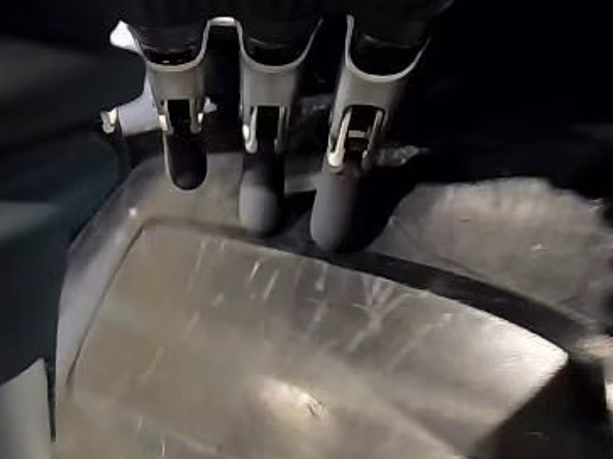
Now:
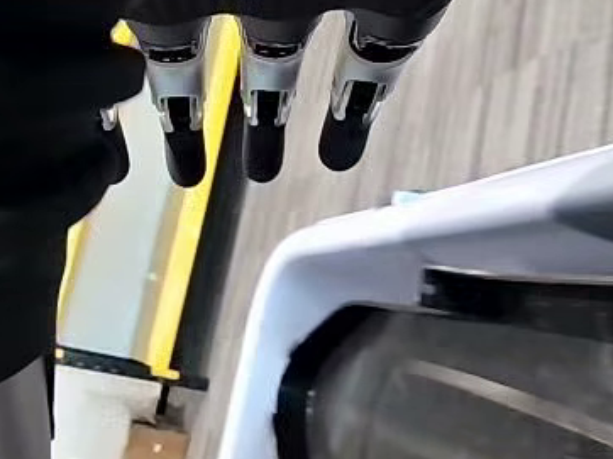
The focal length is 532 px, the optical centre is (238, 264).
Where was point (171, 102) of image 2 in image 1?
on the gripper
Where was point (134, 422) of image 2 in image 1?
out of view
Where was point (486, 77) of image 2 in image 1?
out of view
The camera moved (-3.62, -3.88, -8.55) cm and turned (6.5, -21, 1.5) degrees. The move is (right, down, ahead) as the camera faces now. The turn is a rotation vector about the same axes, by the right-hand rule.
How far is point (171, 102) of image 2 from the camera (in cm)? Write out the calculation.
In image 1: it moves with the camera, so can't triangulate
Depth ≈ 15.8 cm
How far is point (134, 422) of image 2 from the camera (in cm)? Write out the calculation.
In image 1: out of view, so can't triangulate
Depth ≈ 132.5 cm
